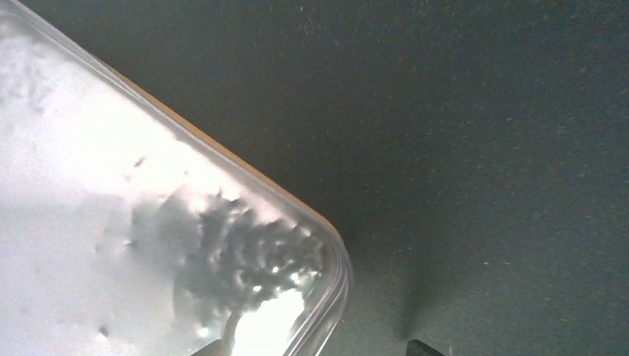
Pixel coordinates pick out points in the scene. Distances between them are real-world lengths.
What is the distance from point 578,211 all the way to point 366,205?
74 millimetres

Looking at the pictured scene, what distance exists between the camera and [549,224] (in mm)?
112

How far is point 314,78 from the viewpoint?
119mm

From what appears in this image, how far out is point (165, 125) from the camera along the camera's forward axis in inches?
4.86

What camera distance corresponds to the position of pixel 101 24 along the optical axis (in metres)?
0.127

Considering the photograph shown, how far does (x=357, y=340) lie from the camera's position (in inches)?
4.58

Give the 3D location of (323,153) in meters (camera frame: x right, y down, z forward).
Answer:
(0.004, -0.009, 0.118)

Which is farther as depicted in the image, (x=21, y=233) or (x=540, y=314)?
(x=21, y=233)

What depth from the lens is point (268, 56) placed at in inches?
4.75

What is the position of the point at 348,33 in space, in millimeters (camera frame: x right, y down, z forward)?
(14, -54, 118)

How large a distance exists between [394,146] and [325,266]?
50mm

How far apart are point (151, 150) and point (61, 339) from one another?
94 millimetres

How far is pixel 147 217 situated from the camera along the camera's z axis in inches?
5.02

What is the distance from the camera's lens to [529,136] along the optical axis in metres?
0.113

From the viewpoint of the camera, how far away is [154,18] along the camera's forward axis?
0.409ft

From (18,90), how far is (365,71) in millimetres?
142

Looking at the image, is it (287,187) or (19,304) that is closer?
(287,187)

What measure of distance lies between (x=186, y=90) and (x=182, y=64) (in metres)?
0.011

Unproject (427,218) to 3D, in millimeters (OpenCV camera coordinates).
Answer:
(42, 14, 115)

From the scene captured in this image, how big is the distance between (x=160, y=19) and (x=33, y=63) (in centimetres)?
5.7
